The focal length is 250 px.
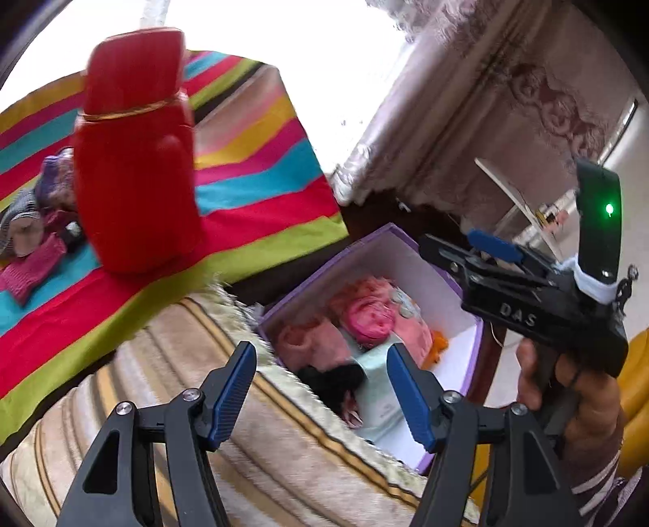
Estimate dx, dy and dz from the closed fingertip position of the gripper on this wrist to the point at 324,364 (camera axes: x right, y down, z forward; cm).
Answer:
(0.4, 6.7, 15.1)

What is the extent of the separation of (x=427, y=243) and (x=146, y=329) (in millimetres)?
211

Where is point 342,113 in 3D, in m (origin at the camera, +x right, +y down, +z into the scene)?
(0.099, -0.788, 1.012)

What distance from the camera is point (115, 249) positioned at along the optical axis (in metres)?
0.17

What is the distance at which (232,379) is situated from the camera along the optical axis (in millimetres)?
85

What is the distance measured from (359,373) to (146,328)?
0.23 meters

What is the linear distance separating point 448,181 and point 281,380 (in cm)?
177.3

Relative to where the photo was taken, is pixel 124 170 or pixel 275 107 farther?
pixel 275 107

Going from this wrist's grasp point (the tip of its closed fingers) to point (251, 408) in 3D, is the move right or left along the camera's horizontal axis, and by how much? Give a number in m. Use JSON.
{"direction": "left", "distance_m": 0.039}

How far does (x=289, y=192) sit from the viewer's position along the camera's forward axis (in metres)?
0.36

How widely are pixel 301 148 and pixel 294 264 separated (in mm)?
197

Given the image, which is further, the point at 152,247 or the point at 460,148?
the point at 460,148

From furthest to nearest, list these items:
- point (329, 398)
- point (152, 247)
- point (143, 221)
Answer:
point (329, 398), point (152, 247), point (143, 221)

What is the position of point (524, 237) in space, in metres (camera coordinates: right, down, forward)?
(1.360, -0.269, 1.255)

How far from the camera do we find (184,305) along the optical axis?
17.0cm

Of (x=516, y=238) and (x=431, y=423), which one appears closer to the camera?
(x=431, y=423)

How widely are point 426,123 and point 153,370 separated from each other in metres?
1.51

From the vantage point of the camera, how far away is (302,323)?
306 millimetres

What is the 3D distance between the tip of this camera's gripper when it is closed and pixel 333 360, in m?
0.17

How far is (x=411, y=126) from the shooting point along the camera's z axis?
103.6cm

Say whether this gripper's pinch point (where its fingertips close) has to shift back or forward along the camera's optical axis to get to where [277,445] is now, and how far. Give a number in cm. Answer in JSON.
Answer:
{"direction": "back", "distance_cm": 2.2}

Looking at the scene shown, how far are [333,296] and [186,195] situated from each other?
10.32 inches

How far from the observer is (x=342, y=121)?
1073 millimetres

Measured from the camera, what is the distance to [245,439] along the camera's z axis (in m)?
0.11

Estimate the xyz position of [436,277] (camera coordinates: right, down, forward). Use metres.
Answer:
(0.197, 0.001, 0.396)

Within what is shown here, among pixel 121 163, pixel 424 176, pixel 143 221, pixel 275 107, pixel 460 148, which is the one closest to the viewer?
pixel 121 163

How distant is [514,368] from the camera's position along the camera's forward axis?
3.046ft
